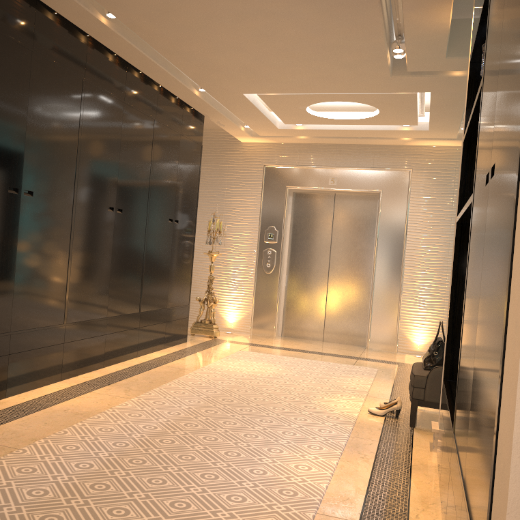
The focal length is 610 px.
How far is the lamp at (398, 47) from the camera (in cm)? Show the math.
Edge pixels: (397, 37), (399, 59)
True size ≈ 16.4 cm
Size in pixels = √((399 - 397)² + (59 - 37)²) = 22 px
Distance = focal length × true size / size in pixels = 610 × 16.4 / 22 = 454.7 cm
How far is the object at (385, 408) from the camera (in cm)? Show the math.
Edge pixels: (368, 412), (402, 402)
True size ≈ 25.4 cm
Size in pixels = √((402 - 368)² + (412 - 402)²) = 35 px
Distance = focal length × true size / size in pixels = 610 × 25.4 / 35 = 442.7 cm
